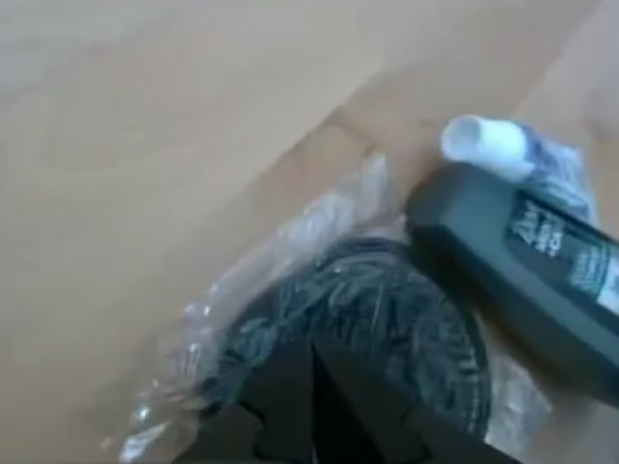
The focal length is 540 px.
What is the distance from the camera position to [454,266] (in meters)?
0.168

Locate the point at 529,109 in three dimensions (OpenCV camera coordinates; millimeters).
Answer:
(89, -50, 230)

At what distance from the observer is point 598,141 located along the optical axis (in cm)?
25.9

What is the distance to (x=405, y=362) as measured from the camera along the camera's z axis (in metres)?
0.148

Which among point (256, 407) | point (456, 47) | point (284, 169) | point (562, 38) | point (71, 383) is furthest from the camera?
point (562, 38)

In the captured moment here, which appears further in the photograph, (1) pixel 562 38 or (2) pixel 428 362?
(1) pixel 562 38

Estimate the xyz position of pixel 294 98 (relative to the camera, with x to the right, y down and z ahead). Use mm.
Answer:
(-5, -39, 157)

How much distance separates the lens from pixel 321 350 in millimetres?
96

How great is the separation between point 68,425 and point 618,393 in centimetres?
16.2

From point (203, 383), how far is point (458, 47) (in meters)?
0.160

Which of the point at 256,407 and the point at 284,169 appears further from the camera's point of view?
the point at 284,169

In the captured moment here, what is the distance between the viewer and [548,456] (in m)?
0.186

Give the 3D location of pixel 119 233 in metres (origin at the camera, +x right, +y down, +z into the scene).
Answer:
(-0.043, 0.000, 0.117)

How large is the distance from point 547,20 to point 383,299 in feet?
0.584

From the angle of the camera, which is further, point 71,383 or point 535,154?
point 535,154

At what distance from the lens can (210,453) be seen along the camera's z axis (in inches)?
2.34

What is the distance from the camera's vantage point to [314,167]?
15.5 cm

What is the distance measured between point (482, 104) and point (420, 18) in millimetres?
40

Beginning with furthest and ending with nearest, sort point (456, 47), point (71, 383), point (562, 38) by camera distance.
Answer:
point (562, 38) → point (456, 47) → point (71, 383)

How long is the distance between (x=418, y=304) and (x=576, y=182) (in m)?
0.098

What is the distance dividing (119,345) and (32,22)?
75 mm

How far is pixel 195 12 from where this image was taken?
0.471ft

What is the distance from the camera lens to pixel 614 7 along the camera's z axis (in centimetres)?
30.4
